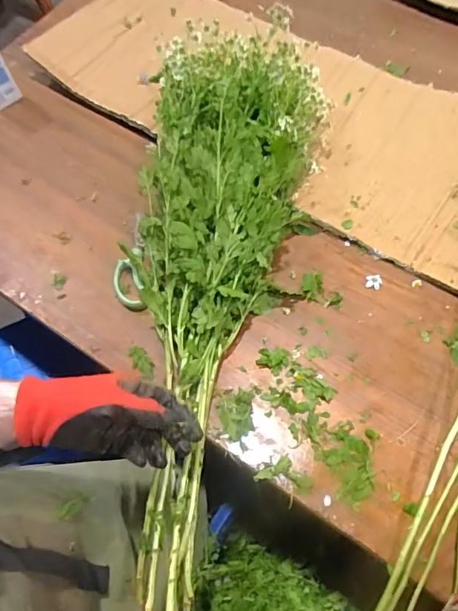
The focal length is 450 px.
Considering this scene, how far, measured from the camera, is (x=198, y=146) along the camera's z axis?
65.4 cm

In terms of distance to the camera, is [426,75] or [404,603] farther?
[426,75]

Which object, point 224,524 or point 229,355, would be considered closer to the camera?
point 229,355

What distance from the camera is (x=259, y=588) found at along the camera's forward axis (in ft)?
2.241

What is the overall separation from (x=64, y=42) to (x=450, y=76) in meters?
0.697

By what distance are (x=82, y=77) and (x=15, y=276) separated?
1.358ft

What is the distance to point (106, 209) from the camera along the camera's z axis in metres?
0.744

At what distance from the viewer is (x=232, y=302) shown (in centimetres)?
57.9

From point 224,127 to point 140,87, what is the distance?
296mm

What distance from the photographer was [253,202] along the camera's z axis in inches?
23.36

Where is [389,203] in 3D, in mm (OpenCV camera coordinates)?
(231, -143, 658)

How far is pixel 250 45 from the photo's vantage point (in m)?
0.727

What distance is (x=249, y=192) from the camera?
59.3 centimetres

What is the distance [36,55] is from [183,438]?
78.1cm

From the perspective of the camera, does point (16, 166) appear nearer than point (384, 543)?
No

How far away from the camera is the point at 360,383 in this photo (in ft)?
1.777

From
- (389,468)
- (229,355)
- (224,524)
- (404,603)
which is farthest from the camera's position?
(224,524)

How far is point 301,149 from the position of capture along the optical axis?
67.6 cm

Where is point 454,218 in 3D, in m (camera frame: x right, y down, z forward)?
(0.317, -0.119, 0.638)

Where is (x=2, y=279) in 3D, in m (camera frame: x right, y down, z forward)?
(-0.333, -0.035, 0.705)

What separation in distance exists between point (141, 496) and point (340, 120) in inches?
25.50

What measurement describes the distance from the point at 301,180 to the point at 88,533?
0.557 metres

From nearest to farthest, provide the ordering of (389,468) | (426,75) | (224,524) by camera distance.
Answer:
(389,468)
(224,524)
(426,75)
